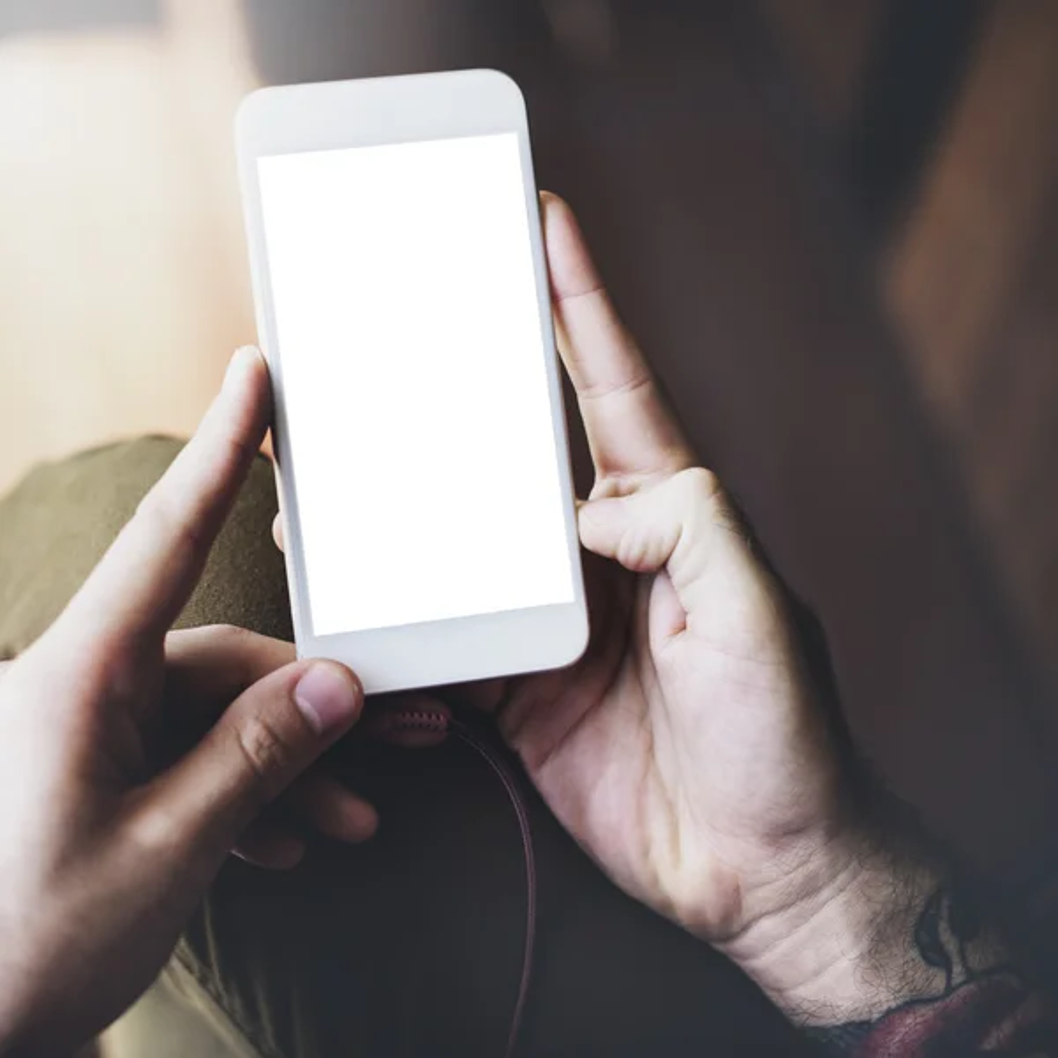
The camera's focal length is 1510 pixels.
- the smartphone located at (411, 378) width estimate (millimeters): 64
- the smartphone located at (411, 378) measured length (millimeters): 137
